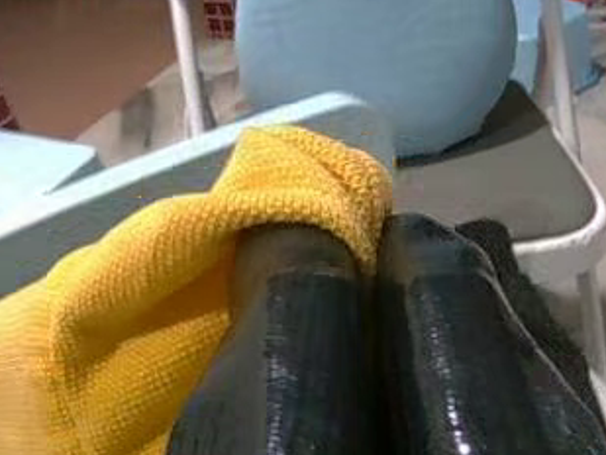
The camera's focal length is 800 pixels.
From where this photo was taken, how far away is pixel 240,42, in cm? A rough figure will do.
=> around 84 centimetres
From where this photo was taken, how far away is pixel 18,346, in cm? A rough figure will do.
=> around 10 centimetres
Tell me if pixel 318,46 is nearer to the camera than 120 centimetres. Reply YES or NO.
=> YES
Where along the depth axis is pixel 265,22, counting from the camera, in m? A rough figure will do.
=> around 0.82 metres
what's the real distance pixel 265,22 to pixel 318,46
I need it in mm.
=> around 61 millimetres
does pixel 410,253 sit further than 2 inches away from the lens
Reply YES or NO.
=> YES
